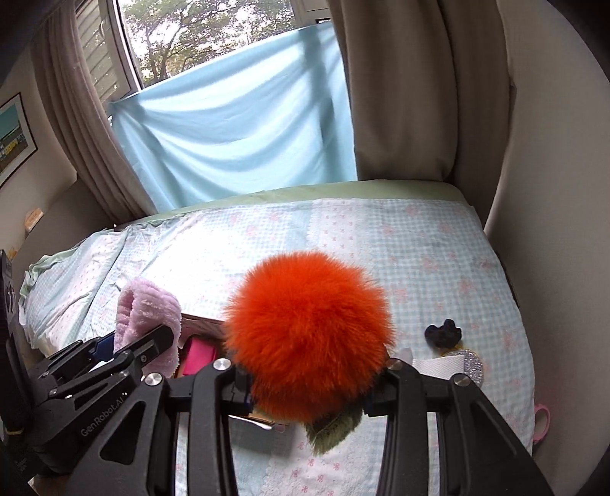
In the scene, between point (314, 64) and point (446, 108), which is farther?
point (314, 64)

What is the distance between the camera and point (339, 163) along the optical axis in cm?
100.4

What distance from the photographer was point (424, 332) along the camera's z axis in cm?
41.6

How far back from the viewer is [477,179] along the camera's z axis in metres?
0.653

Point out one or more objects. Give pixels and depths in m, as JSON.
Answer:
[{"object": "pink scrunchie", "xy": [149, 321], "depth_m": 0.136}, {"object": "orange pom-pom", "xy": [309, 336], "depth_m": 0.072}]

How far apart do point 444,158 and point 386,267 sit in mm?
478

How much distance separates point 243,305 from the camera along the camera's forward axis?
87 millimetres

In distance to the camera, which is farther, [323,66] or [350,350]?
[323,66]

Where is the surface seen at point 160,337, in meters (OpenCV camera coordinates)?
(-0.105, 0.055, 0.138)

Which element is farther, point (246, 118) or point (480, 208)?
point (246, 118)

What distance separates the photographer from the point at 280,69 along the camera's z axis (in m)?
0.692

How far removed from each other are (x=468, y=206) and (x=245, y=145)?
0.964 m

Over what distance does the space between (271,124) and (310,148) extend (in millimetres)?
210

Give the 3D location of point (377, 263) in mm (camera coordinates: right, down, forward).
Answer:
(176, 6, 566)

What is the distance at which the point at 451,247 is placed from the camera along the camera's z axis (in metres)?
0.539

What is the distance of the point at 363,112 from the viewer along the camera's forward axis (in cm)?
63.0

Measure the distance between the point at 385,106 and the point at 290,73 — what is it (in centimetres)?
42.0

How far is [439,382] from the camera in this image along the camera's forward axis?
6.9cm
